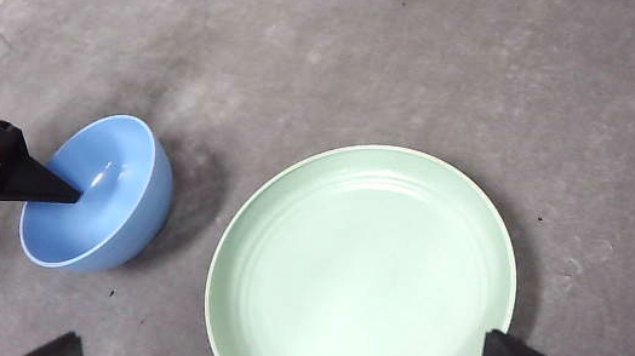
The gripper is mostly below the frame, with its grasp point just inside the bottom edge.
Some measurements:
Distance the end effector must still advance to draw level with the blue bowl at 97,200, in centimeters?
35.3 cm
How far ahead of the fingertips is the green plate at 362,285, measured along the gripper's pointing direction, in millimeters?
221 mm
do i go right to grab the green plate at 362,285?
yes
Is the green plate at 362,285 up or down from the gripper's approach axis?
down
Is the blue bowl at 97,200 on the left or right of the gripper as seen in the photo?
left
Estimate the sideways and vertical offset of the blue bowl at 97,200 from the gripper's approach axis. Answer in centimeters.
16.4 cm left, 8.9 cm down
